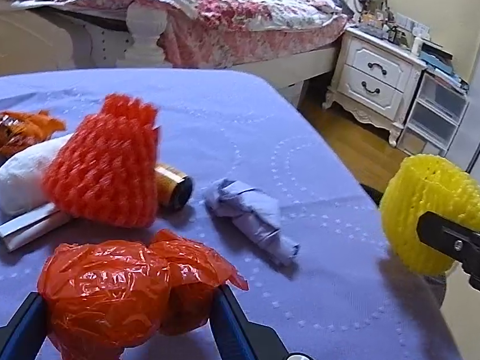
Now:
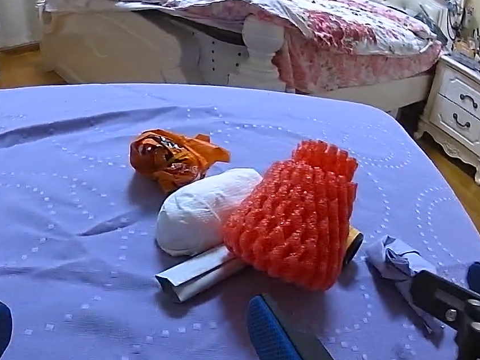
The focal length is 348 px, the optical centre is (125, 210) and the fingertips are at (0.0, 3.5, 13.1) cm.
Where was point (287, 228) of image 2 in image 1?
[82, 171]
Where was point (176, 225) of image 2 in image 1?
[6, 187]
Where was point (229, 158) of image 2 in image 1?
[64, 127]
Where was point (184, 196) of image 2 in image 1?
[12, 160]
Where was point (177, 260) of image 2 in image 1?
[13, 218]
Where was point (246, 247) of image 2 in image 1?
[53, 193]
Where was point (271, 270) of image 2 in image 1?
[74, 209]
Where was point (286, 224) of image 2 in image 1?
[81, 167]
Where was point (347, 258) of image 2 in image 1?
[178, 201]
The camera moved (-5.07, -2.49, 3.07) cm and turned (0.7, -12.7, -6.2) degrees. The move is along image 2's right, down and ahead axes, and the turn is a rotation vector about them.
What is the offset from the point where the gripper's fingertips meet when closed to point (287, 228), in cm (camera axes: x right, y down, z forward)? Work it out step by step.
Match in image 1: (82, 171)
Lens distortion: too large to triangulate
Depth by eye ≈ 13.8 cm
Right of the camera ≈ 6.9 cm
Down from the camera ≈ 0.8 cm
From the fingertips = (right, down, depth) - fingertips = (6.9, 0.8, 13.8) - (0.0, 3.5, 13.1) = (6.9, -2.7, 0.7) cm
Between the fingers? no
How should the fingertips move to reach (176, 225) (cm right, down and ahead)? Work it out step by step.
Match in image 1: (6, 187)
Lens distortion: small
Without the rotation = (6, 187) rotated by (-0.7, 12.7, 6.2) degrees = (90, 184)
Disparity in x = 90 - 176 = -86 px
Pixels from centre = 90 - 125 = -35 px
Depth = (focal length · move right - pixels from centre · move ahead) / disparity = (348 · (-5.07) - (-35) · 3.07) / (-86) = (-1764.36 - (-107.45)) / (-86) = -1656.91 / (-86) = 19.3 cm
Right of the camera = (x - centre x) · depth / focal length = (176 - 125) · 19.3 / 348 = 2.8 cm
Down from the camera = (y - centre y) · depth / focal length = (225 - 210) · 19.3 / 348 = 0.8 cm
From the fingertips = (right, down, depth) - fingertips = (2.8, 0.8, 19.3) - (0.0, 3.5, 13.1) = (2.8, -2.7, 6.2) cm
Between the fingers? no
